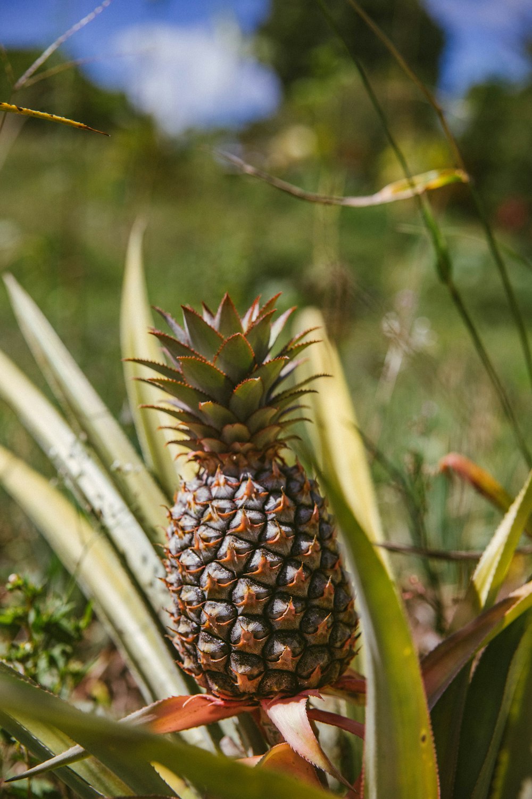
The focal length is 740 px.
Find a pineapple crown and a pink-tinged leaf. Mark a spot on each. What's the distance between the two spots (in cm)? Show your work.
Pineapple crown: pixel (231, 383), depth ≈ 44.5 cm
Pink-tinged leaf: pixel (161, 722), depth ≈ 40.1 cm
Difference in the image plane ≈ 18.8 cm
Depth difference = 44.5 - 40.1 = 4.4 cm
Total distance = √(difference in the image plane² + depth difference²) = √(18.8² + 4.4²) = 19.3 cm
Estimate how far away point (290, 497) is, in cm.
43.4
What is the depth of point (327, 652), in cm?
42.3
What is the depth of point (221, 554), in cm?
41.9
